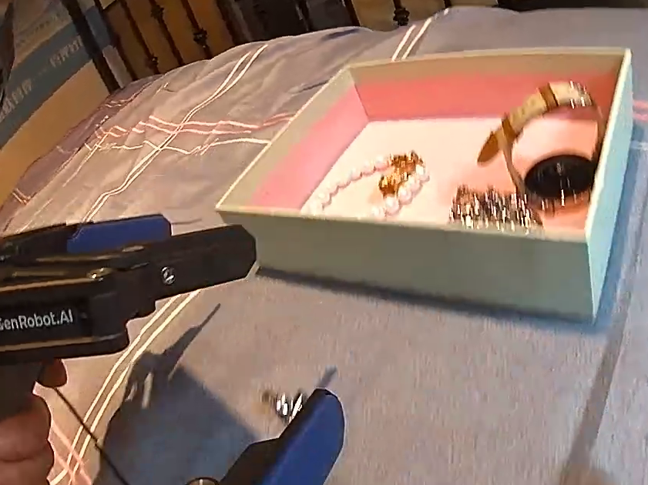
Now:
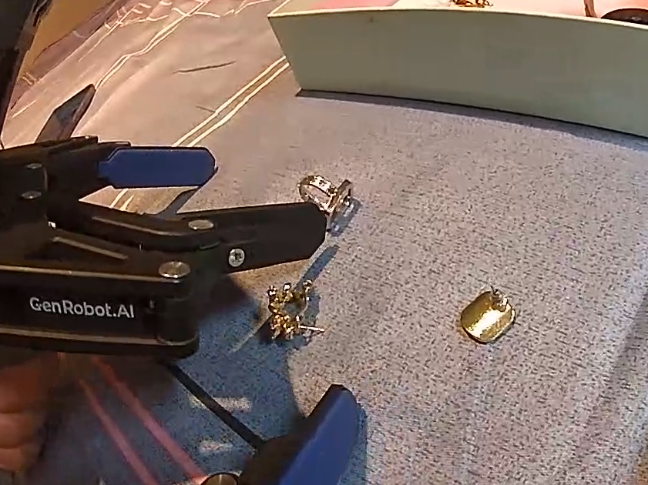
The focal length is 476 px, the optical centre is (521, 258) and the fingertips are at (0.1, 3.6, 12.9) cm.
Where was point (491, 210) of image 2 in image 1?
[423, 416]
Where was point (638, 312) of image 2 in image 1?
out of view
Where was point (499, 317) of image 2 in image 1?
out of view
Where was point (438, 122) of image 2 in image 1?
[376, 316]
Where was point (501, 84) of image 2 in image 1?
[428, 280]
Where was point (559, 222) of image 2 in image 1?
[481, 426]
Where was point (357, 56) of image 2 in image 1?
[297, 251]
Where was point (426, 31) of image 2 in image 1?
[357, 237]
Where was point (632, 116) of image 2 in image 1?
[548, 304]
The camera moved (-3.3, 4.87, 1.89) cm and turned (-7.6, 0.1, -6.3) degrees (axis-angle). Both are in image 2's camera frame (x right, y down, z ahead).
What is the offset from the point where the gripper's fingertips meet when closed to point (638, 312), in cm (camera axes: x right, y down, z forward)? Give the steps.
Match in image 1: out of view, so can't triangulate
Estimated depth ≈ 13.4 cm
Right of the camera = (x - centre x) · depth / focal length = (638 - 521) · 13.4 / 476 = 3.3 cm
Down from the camera = (y - centre y) · depth / focal length = (312 - 258) · 13.4 / 476 = 1.5 cm
Offset = (right, down, depth) - fingertips = (3.3, 1.5, 13.4) - (0.1, 3.6, 12.9) = (3.2, -2.1, 0.5) cm
Between the fingers? no
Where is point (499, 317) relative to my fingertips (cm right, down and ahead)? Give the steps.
Match in image 1: out of view, so can't triangulate
Estimated depth ≈ 13.4 cm
Right of the camera = (x - centre x) · depth / focal length = (499 - 521) · 13.4 / 476 = -0.6 cm
Down from the camera = (y - centre y) · depth / focal length = (317 - 258) · 13.4 / 476 = 1.7 cm
Offset = (right, down, depth) - fingertips = (-0.6, 1.7, 13.4) - (0.1, 3.6, 12.9) = (-0.7, -1.9, 0.5) cm
Between the fingers? maybe
